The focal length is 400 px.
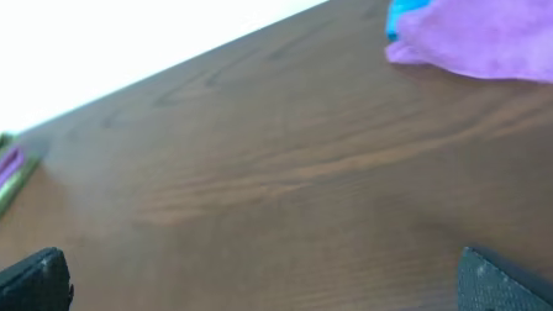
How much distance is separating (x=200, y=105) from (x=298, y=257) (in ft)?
0.968

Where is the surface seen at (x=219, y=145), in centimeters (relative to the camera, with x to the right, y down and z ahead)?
(-6.6, -1.2, 45.7)

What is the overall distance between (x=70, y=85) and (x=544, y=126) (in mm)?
753

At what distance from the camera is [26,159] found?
2.064 ft

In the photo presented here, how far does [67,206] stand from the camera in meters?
0.511

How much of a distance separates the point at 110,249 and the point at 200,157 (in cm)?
13.6

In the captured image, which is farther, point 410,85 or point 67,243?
point 67,243

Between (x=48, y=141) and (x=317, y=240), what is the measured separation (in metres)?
0.584

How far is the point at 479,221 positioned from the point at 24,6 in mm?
727

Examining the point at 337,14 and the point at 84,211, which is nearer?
the point at 84,211

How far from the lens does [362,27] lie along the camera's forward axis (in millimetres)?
493

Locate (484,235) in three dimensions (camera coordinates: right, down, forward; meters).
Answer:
(0.132, 0.050, 0.264)

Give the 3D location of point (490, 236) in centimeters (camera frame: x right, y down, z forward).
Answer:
(13.5, 5.1, 26.2)

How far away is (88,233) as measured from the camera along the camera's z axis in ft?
1.483

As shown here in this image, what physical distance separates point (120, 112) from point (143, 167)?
18.7 cm

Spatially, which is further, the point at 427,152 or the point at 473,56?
the point at 473,56

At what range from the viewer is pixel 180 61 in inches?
27.20

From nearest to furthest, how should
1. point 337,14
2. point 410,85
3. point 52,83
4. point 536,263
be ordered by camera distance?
point 536,263 → point 410,85 → point 337,14 → point 52,83

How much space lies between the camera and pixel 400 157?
0.334m

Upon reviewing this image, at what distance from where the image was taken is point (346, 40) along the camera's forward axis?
489 millimetres

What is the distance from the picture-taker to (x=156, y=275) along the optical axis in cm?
36.2

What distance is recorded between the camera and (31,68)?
2.374 ft

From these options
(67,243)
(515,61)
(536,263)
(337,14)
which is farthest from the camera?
(337,14)
